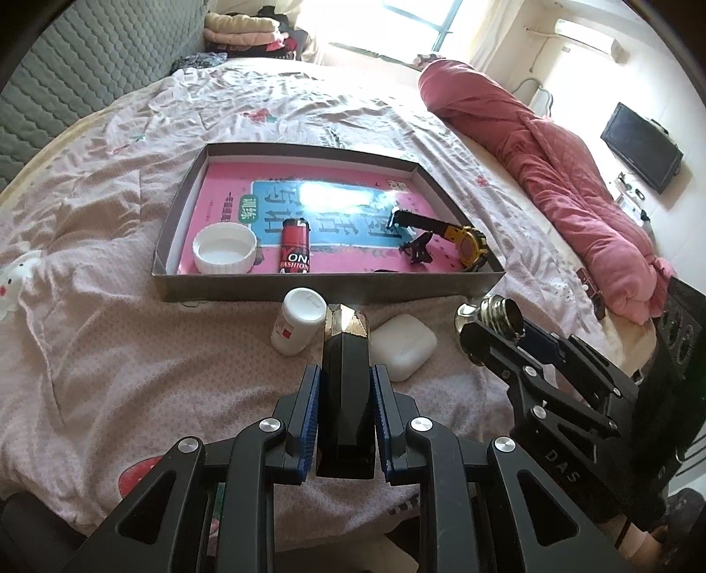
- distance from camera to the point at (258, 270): 20 centimetres.
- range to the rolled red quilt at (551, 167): 63 centimetres.
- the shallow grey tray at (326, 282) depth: 18 centimetres.
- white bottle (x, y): (298, 321)
